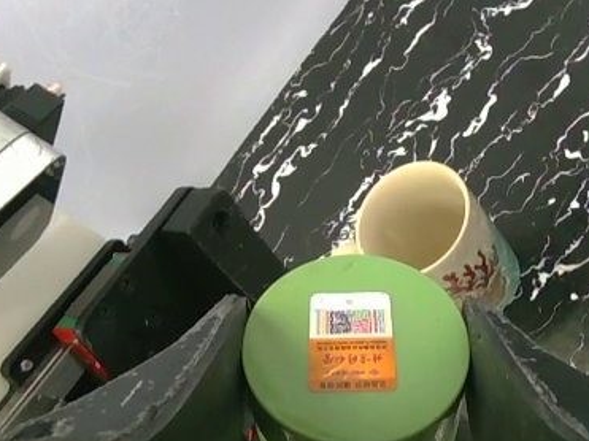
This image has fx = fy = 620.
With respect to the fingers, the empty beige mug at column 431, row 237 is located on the right.
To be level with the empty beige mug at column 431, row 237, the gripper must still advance 23 cm.
